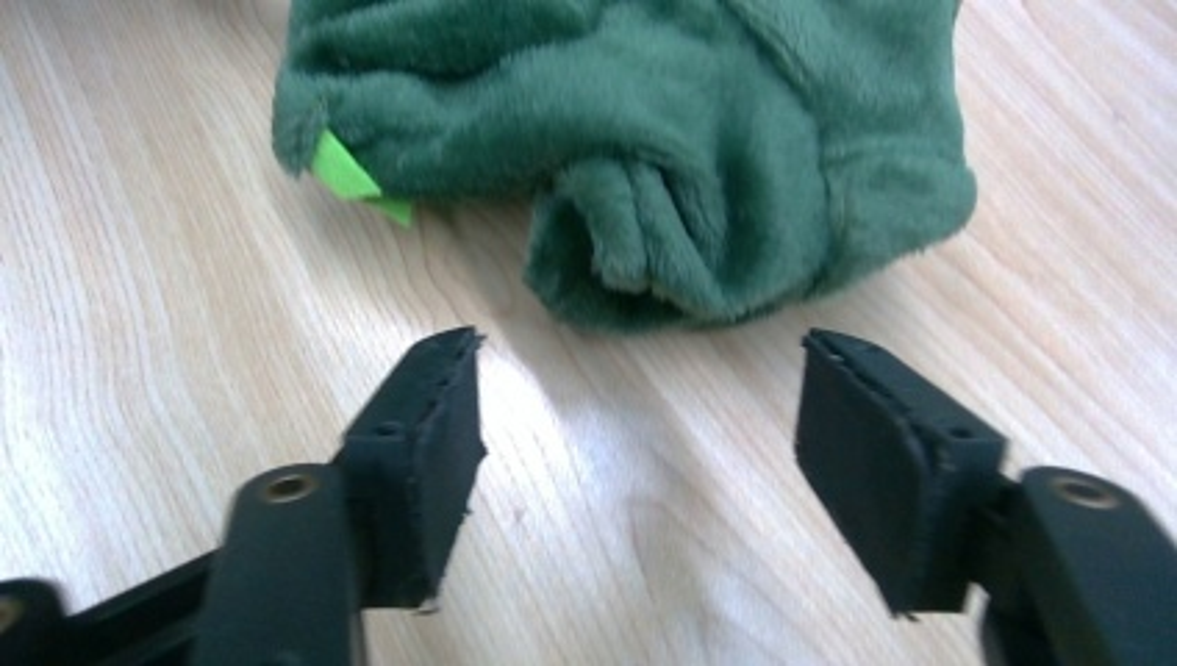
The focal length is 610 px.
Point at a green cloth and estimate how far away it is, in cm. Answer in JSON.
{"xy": [725, 134], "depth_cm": 11.3}
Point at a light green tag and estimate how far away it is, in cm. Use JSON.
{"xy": [337, 170], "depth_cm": 12.1}
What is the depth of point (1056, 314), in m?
0.169
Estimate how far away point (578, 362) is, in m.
0.146
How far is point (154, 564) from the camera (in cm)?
11.9
